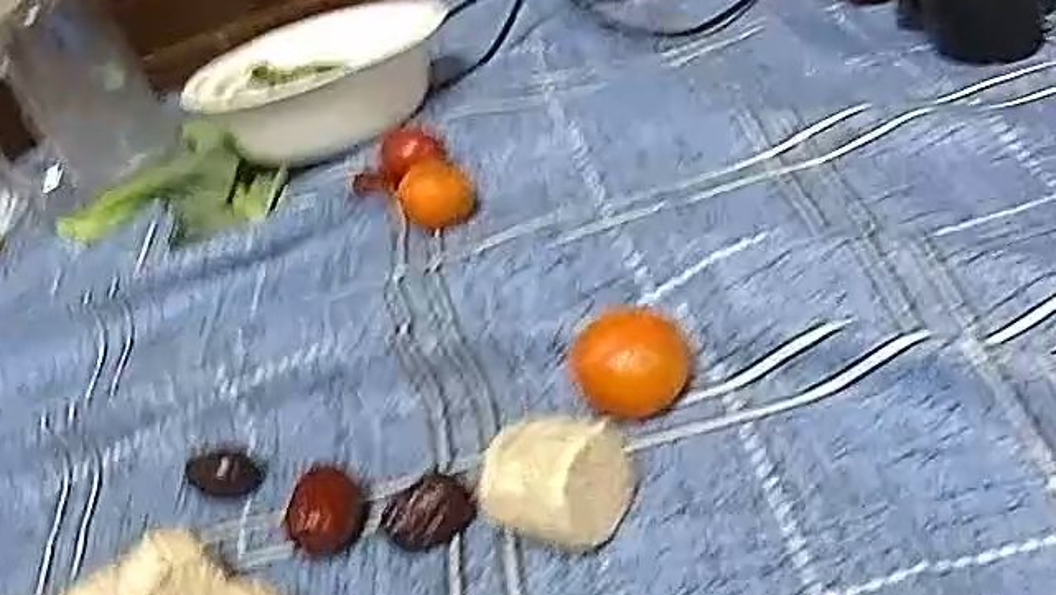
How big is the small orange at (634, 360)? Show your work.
Actual size ≈ 3.3 cm
Edges: (585, 397), (677, 328)
Apparent size = √((677 − 585)² + (397 − 328)²) = 115 px
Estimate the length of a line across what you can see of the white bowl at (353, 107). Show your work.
Actual size ≈ 12.0 cm
Edges: (213, 122), (428, 50)
Apparent size = √((428 − 213)² + (122 − 50)²) = 227 px
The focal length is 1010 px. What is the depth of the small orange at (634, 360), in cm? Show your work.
Depth = focal length × actual size ÷ apparent size = 1010 × 3.3 ÷ 115 = 29.0 cm
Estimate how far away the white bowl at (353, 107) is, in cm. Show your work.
Depth = focal length × actual size ÷ apparent size = 1010 × 12.0 ÷ 227 = 53.4 cm
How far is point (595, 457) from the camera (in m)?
0.249
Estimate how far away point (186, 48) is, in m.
1.149
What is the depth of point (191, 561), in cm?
28.1
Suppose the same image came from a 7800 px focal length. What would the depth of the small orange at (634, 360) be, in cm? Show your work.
Depth = focal length × actual size ÷ apparent size = 7800 × 3.3 ÷ 115 = 223.8 cm
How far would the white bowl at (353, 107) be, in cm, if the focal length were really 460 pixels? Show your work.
Depth = focal length × actual size ÷ apparent size = 460 × 12.0 ÷ 227 = 24.3 cm
